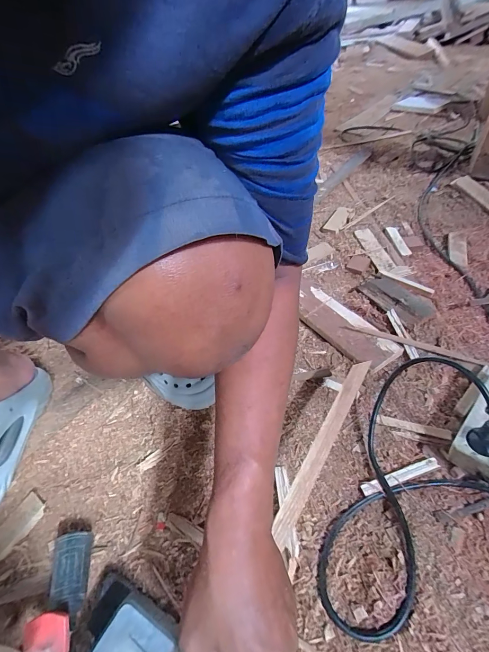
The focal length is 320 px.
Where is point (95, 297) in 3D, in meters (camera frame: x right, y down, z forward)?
(-0.071, -0.014, 0.153)

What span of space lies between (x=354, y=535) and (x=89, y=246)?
42.2 centimetres

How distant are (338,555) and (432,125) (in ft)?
4.699

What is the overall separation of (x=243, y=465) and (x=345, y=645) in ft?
0.730

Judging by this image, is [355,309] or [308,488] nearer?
[308,488]

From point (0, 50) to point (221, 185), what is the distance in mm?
118

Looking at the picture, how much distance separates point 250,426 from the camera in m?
0.285

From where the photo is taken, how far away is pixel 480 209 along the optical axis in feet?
2.659

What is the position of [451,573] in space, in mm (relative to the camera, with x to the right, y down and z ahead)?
(228, 272, 352)

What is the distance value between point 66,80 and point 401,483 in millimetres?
504

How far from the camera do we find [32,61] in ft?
0.509

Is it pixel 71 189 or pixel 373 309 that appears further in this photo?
pixel 373 309

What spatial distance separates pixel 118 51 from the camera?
156 millimetres

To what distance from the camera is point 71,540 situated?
35.5cm

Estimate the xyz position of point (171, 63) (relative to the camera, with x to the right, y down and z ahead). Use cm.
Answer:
(-3.6, -12.9, 15.8)

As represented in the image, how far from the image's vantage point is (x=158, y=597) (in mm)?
351

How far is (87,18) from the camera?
0.150 meters

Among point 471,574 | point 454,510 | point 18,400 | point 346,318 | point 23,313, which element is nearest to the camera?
point 23,313

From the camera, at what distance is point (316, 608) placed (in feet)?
1.088

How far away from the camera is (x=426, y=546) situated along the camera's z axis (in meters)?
0.369

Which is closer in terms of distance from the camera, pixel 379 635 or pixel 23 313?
pixel 23 313

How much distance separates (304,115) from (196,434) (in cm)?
41.6

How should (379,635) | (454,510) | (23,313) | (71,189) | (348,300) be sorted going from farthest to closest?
(348,300) → (454,510) → (379,635) → (23,313) → (71,189)
